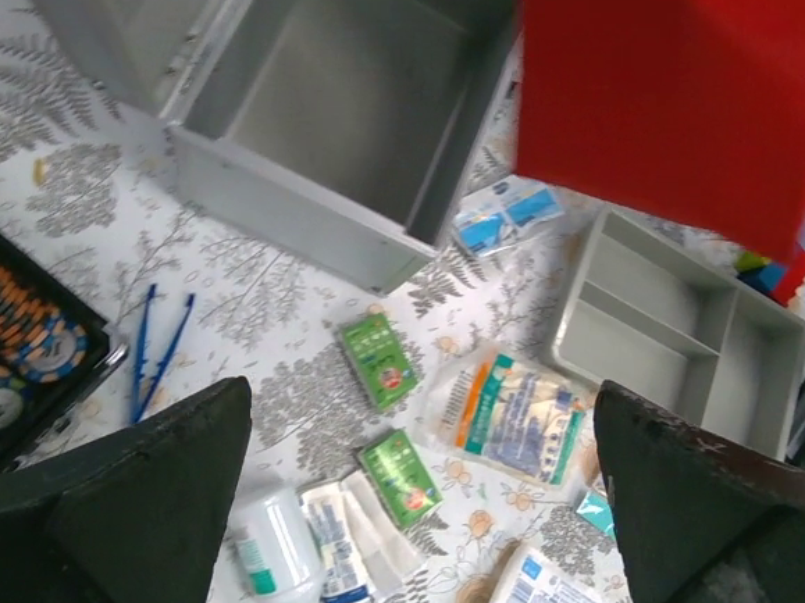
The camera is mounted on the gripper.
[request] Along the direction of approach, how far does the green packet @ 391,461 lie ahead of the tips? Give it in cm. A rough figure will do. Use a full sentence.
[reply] Depth-wise, along the approach, the green packet @ 391,461 lies in front of the fingers by 11 centimetres.
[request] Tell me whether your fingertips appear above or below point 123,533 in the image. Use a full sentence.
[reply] The fingertips appear above point 123,533 in the image.
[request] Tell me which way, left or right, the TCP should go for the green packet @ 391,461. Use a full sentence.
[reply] The side of the gripper that the green packet @ 391,461 is on is the left.
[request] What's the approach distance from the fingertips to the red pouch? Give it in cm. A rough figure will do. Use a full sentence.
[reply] For the fingertips to be even with the red pouch, the arm must advance 10 centimetres.
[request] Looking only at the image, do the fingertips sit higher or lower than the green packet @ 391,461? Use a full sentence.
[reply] In the image, the fingertips appear higher than the green packet @ 391,461.
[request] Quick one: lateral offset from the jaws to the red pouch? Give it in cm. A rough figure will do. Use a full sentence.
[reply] I need to move sideways to line up with the red pouch, and the move is 9 centimetres right.
